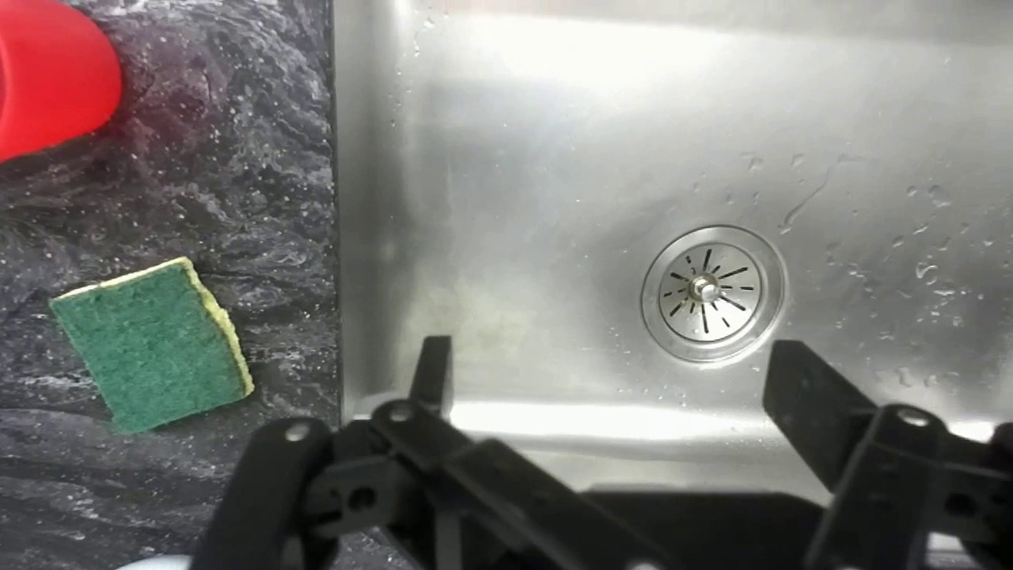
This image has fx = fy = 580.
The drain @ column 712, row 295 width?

0.111 meters

